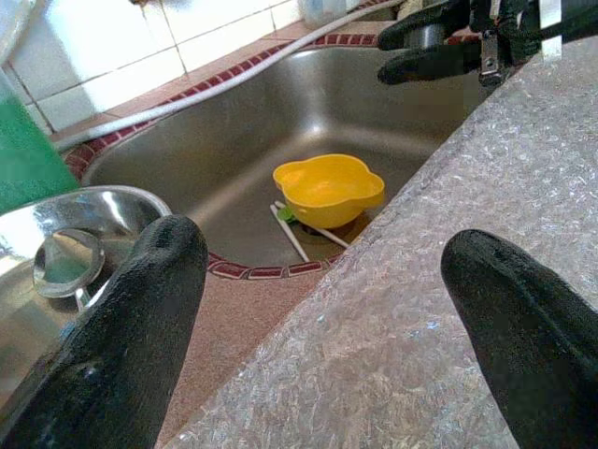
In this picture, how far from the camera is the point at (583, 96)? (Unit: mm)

The depth is 240 millimeters.

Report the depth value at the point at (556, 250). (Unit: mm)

Its depth is about 151 millimeters.

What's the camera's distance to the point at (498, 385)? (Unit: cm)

It's 7.7 centimeters away.

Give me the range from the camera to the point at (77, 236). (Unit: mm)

The depth is 233 millimeters.

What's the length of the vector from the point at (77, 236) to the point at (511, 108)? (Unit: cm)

Around 28.9 centimeters, point to point.

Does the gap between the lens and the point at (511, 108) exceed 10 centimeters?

Yes

